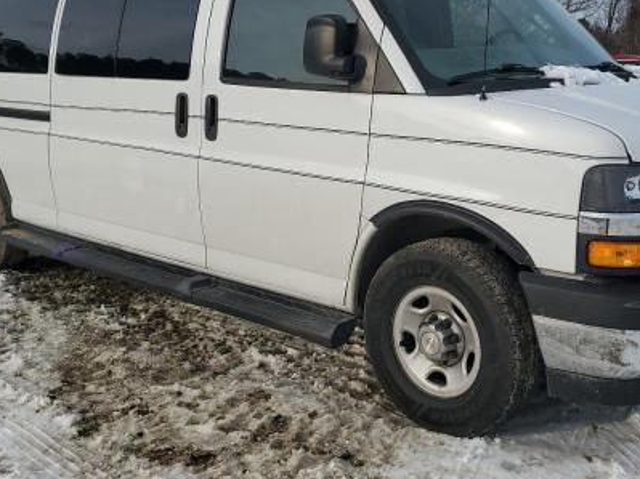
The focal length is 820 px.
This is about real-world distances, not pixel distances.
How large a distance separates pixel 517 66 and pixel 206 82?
1.61 m

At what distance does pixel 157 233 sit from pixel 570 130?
2.56 metres

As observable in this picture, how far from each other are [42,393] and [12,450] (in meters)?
0.62

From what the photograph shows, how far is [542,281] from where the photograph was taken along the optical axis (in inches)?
124

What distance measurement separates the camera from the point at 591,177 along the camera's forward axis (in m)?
2.98

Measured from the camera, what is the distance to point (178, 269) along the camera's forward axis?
15.7 ft

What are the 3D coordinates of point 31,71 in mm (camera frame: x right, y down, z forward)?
(-1959, -1147, 5687)

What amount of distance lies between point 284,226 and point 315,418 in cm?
94

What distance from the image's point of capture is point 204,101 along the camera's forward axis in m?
4.32

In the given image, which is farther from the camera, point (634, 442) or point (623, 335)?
point (634, 442)

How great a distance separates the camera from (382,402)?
403cm

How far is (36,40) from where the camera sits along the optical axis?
568 cm

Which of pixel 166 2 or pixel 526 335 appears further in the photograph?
pixel 166 2

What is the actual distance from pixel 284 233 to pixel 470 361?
44.4 inches

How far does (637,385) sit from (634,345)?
0.20 meters

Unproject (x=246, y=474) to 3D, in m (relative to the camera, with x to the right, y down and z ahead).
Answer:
(-0.30, 0.96, 3.39)

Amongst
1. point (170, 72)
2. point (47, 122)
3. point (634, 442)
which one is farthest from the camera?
point (47, 122)

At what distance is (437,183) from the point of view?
3433 millimetres

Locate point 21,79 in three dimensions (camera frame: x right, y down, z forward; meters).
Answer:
(-2.05, -1.11, 5.78)

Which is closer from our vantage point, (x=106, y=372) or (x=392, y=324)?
(x=392, y=324)

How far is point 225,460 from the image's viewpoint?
3516 mm

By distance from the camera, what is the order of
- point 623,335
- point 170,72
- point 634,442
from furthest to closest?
point 170,72 > point 634,442 > point 623,335

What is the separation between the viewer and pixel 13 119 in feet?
19.3
